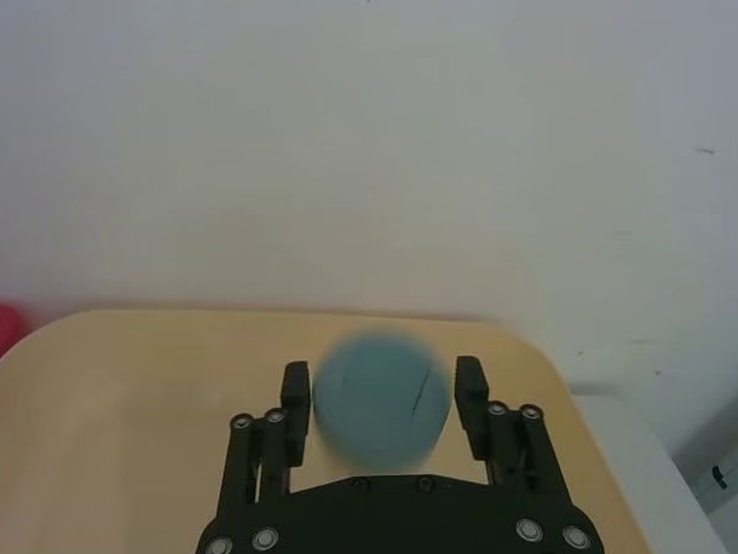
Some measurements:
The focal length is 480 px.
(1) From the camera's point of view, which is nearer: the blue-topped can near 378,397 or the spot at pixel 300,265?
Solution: The blue-topped can near 378,397.
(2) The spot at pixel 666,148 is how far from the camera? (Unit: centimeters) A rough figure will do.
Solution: 27 centimetres.
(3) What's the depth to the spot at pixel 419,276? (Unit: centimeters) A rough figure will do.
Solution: 33 centimetres.
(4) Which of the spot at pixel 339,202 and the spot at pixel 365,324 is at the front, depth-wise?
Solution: The spot at pixel 339,202.
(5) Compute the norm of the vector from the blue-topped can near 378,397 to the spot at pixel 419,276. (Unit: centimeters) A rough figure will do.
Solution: 19 centimetres.
